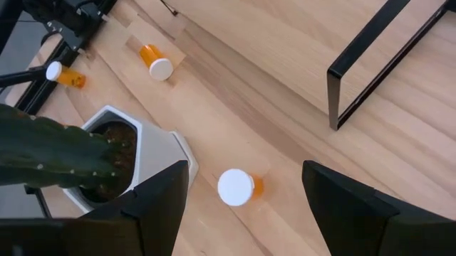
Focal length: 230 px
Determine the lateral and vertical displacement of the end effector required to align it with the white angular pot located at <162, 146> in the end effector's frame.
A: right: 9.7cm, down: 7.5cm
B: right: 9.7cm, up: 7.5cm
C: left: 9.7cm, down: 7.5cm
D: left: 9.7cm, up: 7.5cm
C: left: 9.7cm, down: 7.5cm
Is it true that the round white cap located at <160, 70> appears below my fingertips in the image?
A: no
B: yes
A: no
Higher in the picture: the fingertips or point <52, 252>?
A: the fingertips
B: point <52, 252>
A: the fingertips
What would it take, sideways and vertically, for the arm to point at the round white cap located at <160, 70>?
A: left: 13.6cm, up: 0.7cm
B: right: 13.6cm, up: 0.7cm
A: left: 13.6cm, up: 0.7cm
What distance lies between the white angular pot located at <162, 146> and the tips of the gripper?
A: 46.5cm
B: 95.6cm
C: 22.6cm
C: 22.6cm
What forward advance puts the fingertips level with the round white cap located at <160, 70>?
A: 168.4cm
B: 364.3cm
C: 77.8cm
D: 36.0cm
D: 36.0cm
